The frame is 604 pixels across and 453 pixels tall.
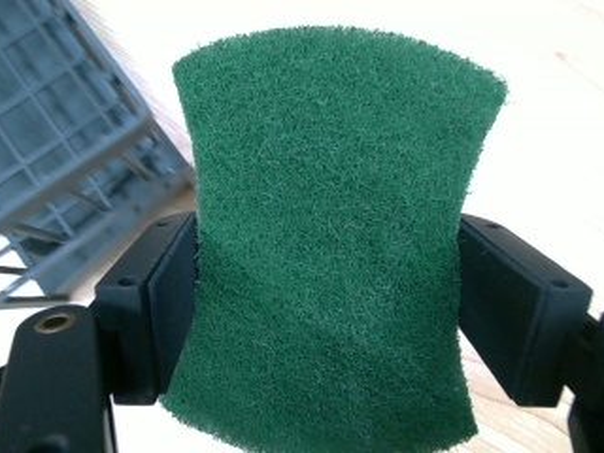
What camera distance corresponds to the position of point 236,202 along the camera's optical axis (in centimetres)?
8.6

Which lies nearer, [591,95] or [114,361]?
[114,361]

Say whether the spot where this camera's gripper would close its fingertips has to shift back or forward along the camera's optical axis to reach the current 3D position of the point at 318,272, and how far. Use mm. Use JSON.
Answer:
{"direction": "back", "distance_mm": 27}

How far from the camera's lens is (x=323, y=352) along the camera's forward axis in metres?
0.087

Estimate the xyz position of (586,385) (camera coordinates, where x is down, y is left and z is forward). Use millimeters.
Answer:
(25, -45, 66)

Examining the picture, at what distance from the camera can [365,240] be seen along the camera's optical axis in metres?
0.085

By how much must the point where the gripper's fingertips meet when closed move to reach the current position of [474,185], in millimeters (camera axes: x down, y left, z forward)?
(-29, -90, 116)

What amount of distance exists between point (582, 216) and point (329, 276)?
207 mm

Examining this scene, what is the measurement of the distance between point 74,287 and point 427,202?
0.599ft

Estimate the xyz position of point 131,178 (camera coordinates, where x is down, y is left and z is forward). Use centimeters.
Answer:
(-2.1, 7.6, 17.9)

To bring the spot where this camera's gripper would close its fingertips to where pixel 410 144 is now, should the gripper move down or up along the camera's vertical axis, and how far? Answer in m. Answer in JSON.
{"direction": "up", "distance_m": 0.023}

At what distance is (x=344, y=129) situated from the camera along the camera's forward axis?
0.083 metres

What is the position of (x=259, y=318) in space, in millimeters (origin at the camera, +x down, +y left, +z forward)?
(20, 9, 88)

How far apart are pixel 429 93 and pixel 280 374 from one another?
0.218 ft

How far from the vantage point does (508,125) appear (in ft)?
0.772

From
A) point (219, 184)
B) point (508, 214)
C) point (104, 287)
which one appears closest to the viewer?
point (104, 287)

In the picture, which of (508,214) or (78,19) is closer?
(78,19)

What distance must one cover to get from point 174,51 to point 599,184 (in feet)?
0.819

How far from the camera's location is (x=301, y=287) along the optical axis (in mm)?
86

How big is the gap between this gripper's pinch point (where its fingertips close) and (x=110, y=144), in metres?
0.066

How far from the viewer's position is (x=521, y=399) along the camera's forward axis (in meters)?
0.074

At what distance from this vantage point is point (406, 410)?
0.089m

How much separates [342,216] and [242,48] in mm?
39

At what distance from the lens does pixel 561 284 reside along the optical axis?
0.070 metres

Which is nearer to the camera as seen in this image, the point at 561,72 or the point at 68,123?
the point at 68,123

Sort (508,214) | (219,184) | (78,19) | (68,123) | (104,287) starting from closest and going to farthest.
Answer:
(104,287) < (219,184) < (78,19) < (68,123) < (508,214)
